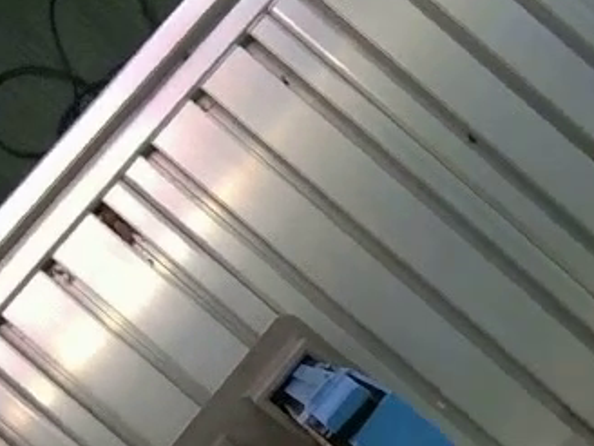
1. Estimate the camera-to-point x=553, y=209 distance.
16.0 in
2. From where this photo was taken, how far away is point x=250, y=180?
15.3 in
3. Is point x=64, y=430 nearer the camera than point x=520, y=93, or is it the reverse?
Point x=64, y=430
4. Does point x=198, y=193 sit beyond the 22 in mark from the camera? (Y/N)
N
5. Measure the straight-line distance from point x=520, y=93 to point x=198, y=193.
7.3 in
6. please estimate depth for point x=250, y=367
14.3 in
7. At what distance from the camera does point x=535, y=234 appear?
15.9 in
